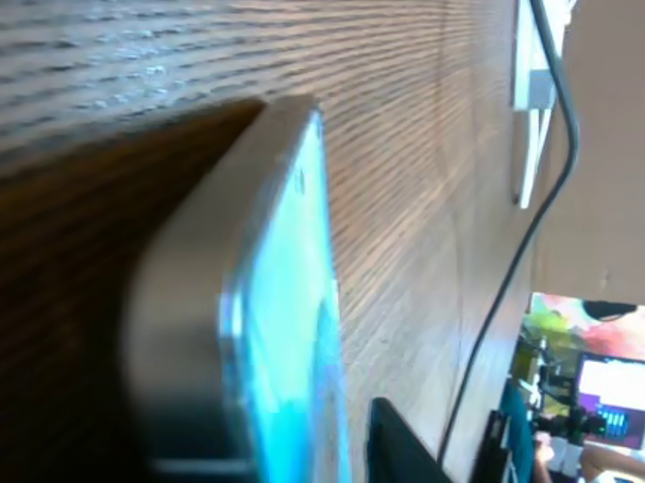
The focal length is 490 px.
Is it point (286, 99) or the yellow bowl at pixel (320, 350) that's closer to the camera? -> I don't see a yellow bowl.
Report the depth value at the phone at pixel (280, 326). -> 5.4 centimetres.
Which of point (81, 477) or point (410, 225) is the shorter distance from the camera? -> Going with point (81, 477).
